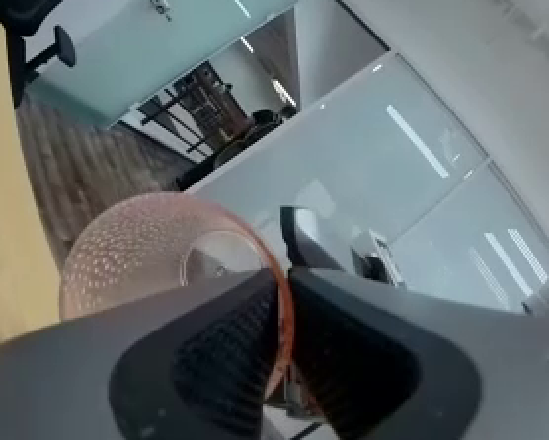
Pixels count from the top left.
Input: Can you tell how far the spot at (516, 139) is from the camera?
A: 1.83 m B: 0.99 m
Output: A
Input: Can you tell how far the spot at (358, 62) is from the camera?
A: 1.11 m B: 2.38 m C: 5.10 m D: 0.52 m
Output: B
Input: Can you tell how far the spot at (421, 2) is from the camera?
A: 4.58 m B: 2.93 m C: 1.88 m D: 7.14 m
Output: C
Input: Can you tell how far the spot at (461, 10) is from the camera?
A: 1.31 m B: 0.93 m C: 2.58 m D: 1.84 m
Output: D
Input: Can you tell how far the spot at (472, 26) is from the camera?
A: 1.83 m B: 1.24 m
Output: A
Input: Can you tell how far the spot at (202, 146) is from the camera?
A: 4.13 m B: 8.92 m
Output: A
